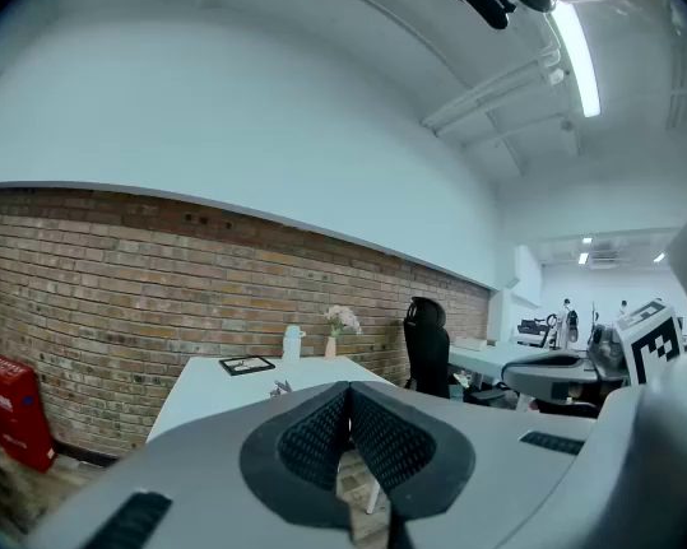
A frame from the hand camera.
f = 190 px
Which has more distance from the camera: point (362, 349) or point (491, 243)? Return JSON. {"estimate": "point (491, 243)"}
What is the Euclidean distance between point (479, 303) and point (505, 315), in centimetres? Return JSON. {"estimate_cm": 54}
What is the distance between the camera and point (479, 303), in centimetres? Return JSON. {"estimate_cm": 211}
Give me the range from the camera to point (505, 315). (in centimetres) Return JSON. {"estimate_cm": 214}
